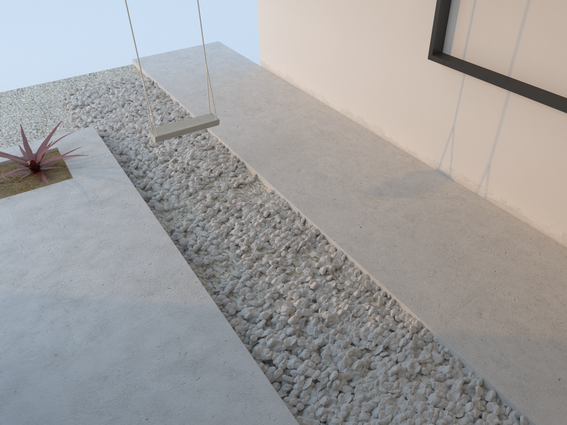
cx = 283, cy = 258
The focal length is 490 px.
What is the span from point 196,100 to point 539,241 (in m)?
3.17

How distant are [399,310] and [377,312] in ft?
0.39

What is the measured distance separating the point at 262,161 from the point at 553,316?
2.19 meters

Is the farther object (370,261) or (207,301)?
(370,261)

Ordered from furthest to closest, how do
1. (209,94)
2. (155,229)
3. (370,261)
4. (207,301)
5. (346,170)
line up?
1. (209,94)
2. (346,170)
3. (155,229)
4. (370,261)
5. (207,301)

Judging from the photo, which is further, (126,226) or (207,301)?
(126,226)

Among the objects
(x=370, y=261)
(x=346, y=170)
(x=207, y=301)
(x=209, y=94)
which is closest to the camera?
(x=207, y=301)

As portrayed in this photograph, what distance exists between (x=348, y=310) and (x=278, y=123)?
2.20 meters

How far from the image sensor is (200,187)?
347 cm

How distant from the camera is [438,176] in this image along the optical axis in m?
3.42

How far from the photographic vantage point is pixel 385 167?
3529 mm

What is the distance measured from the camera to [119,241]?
9.44 feet

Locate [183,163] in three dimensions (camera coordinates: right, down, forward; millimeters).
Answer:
(-766, -730, 3747)

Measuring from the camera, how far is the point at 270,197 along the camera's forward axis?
132 inches

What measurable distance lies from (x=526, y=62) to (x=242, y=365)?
7.05ft

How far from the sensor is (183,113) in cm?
443

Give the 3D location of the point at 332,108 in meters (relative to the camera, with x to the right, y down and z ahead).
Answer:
(0.43, -1.33, 4.33)

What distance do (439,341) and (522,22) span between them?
1.70 meters

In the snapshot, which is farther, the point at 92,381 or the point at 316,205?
the point at 316,205

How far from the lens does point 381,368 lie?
7.31 ft

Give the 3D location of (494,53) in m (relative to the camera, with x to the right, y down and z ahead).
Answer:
(1.18, -1.15, 2.73)

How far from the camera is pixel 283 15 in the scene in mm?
4484

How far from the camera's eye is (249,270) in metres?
2.76
